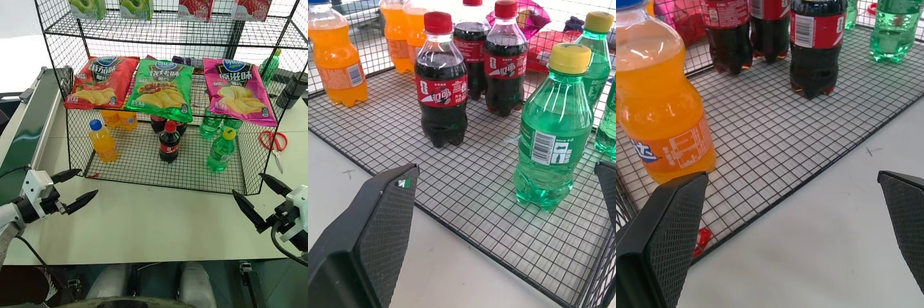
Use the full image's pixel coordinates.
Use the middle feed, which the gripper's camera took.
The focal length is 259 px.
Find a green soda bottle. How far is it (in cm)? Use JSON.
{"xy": [553, 127], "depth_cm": 20.9}
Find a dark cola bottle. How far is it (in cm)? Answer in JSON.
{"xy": [443, 81], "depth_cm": 28.8}
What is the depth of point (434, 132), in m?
0.333
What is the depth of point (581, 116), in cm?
20.8
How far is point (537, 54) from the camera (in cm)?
50.8
